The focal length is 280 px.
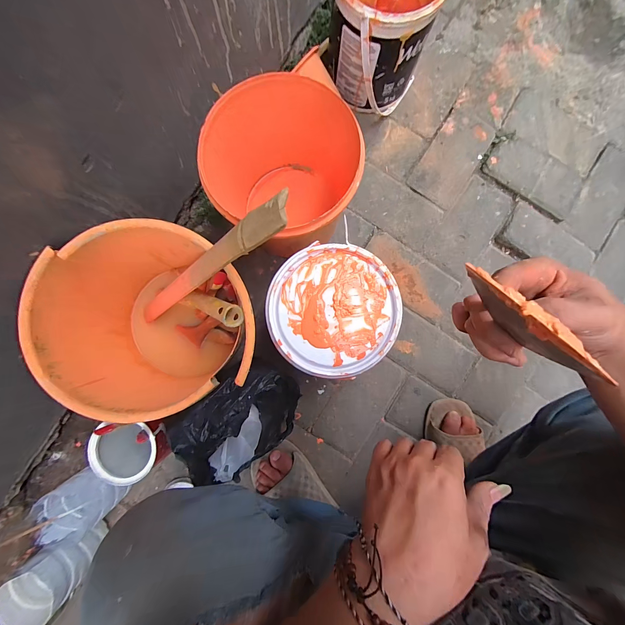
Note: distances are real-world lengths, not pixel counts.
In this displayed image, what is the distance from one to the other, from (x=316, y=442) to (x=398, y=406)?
0.580ft

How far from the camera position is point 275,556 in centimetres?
25.8

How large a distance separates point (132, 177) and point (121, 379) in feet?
0.943

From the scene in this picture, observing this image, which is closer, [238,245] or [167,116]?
[238,245]

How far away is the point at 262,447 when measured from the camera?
1.537 ft

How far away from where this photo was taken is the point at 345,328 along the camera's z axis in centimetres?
37.2

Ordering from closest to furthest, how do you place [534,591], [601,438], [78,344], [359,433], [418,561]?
1. [418,561]
2. [534,591]
3. [601,438]
4. [78,344]
5. [359,433]

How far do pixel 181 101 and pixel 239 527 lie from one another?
0.510m

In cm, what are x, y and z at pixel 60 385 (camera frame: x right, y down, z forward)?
(-28.5, 8.2, 31.9)

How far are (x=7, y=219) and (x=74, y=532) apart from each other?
0.489 metres

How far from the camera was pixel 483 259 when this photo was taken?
58.6cm

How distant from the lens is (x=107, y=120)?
0.317 metres

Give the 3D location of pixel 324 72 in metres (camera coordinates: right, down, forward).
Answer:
(0.020, -0.413, 0.485)

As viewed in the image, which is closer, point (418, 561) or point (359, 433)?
point (418, 561)

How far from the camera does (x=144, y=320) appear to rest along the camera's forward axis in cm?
48.3

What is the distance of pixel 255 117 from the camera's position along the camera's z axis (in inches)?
17.03

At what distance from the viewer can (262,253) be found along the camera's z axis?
0.562 meters

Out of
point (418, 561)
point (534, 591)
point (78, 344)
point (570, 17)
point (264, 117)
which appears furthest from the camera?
point (570, 17)

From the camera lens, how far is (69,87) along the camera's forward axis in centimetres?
26.9

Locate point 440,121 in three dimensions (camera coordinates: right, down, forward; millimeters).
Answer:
(269, -399, 590)

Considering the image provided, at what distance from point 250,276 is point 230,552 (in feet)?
1.384

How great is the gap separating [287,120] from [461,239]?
40.0 centimetres

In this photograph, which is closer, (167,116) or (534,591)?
(534,591)
